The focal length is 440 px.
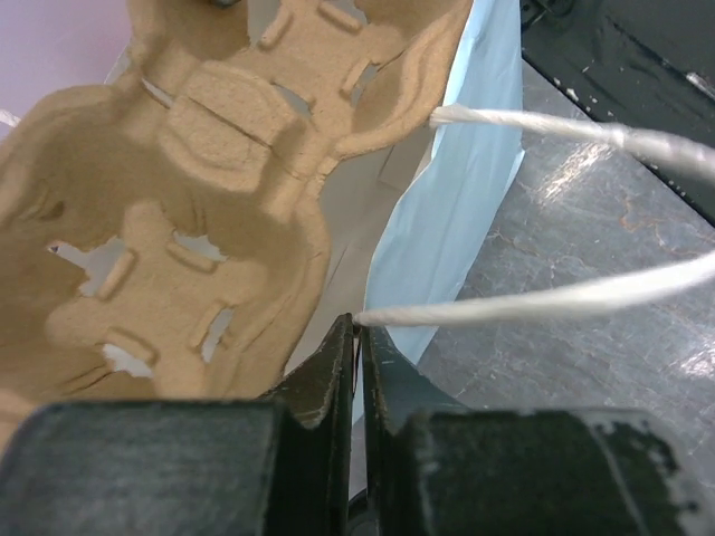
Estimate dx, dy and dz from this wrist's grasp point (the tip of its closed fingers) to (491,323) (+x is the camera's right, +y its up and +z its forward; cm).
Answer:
(11.0, -2.7, 22.5)

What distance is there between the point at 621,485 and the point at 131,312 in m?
0.152

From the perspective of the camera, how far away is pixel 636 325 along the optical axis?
333 mm

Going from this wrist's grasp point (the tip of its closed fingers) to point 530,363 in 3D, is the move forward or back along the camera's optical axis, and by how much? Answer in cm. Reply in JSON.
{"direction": "forward", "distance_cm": 21.1}

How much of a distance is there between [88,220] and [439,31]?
0.129 m

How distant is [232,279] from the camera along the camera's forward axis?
0.495ft

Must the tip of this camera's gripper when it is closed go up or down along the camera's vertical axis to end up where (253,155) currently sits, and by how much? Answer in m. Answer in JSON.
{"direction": "up", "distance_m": 0.052}

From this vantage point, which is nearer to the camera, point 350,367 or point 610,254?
point 350,367

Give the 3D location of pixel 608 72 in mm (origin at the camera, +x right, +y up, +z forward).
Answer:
(198, 161, 352)

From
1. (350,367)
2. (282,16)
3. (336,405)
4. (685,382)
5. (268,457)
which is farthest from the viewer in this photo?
(685,382)

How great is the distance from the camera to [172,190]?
0.141m

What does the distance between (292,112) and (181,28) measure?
0.044 m

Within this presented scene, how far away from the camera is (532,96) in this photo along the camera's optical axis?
37.5 cm

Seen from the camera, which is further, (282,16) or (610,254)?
(610,254)

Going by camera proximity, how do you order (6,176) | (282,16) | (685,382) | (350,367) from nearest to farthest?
(350,367)
(6,176)
(282,16)
(685,382)

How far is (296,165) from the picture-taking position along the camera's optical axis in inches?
5.16

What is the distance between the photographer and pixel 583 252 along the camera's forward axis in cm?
35.1

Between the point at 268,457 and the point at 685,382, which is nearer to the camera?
the point at 268,457

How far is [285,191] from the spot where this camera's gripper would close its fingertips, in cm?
5.1

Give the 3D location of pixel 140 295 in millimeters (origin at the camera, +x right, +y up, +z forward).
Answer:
(-77, -9, 149)

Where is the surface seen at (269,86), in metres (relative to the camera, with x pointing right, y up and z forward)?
(-0.028, 0.055, 0.131)

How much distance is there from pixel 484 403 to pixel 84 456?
0.376 m

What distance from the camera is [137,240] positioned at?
0.491 feet

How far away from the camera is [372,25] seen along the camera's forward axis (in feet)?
0.570

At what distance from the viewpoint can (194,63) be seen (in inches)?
5.27

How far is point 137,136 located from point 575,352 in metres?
0.338

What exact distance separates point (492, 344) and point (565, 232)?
11.1 centimetres
